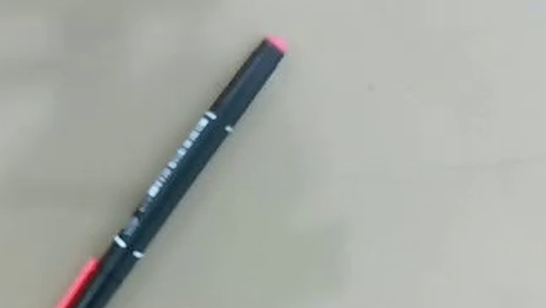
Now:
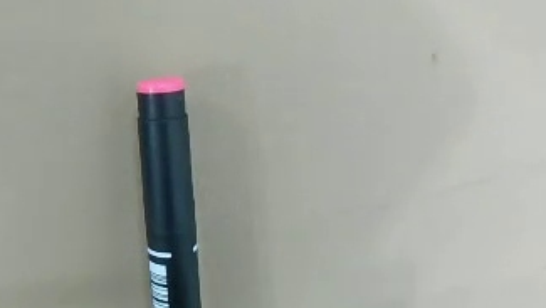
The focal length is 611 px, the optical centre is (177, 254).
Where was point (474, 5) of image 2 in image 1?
[402, 55]
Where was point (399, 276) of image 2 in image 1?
[338, 225]
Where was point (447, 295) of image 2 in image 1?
[370, 248]
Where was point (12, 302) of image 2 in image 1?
[83, 186]
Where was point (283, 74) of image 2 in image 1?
[284, 73]
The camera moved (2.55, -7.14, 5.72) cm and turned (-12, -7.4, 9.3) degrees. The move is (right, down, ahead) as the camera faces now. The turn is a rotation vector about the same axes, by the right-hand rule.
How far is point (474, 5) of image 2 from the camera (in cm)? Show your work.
Same point in image 1: (402, 55)
Lens distortion: too large to triangulate
Depth ~ 11.3 cm
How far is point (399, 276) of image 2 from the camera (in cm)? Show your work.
Same point in image 1: (338, 225)
Lens distortion: too large to triangulate
Depth ~ 14.3 cm
